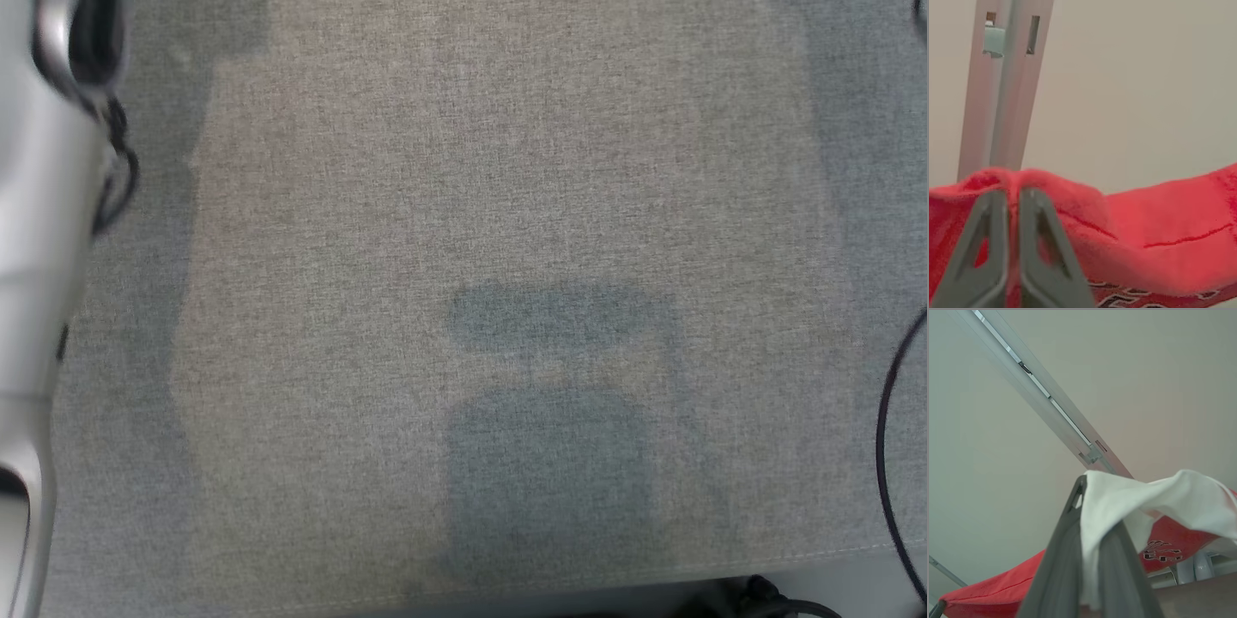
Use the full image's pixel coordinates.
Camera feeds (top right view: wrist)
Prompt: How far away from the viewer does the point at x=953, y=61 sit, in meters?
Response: Its depth is about 0.417 m.

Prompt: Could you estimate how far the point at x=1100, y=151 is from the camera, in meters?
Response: It's 0.543 m away.

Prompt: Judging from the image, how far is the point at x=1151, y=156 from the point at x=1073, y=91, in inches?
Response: Estimated: 5.2 in.

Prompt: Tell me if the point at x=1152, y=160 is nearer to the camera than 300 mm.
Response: no

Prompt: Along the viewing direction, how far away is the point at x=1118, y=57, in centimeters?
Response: Estimated at 49.8 cm.

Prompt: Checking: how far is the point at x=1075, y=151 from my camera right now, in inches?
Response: 20.8 in.

